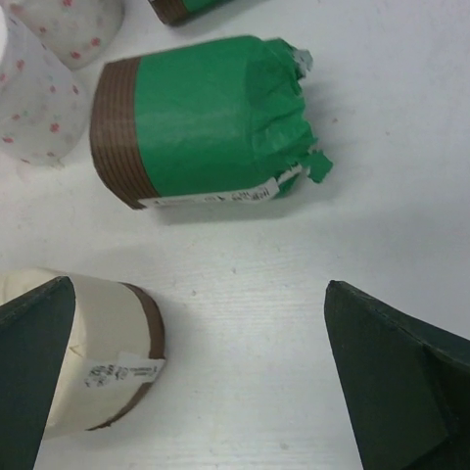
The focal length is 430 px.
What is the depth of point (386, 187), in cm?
31.8
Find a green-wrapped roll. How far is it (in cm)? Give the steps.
Pixel: (202, 134)
Edge pixels: (92, 150), (303, 107)
Size in pixels = sqrt((303 - 92)^2 + (150 - 107)^2) = 215 px
Real size: about 14.5 cm
Depth = focal length * real size / size in pixels = 430 * 14.5 / 215 = 29.0 cm
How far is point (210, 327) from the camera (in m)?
0.336
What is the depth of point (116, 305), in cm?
29.0
